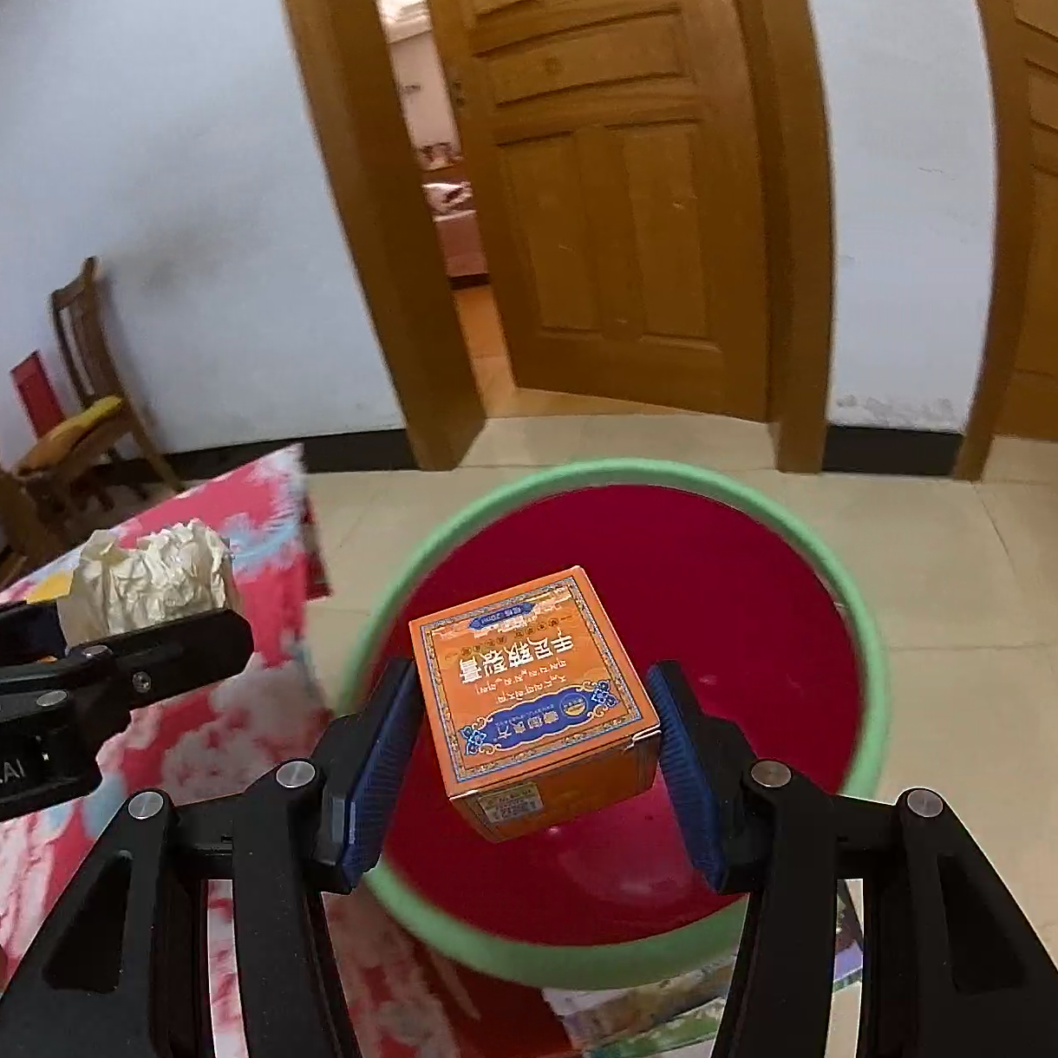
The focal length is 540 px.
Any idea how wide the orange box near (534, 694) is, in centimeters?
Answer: About 4.4 cm, judging by the image.
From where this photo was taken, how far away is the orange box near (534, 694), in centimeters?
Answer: Its depth is about 10.7 cm.
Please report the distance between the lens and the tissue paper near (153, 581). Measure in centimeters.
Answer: It's about 12.1 cm away.
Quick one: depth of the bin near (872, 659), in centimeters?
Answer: 16.9 cm or so.
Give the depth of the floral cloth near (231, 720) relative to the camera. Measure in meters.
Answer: It's about 0.193 m away.
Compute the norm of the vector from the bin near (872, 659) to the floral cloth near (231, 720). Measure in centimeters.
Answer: About 26.0 cm apart.
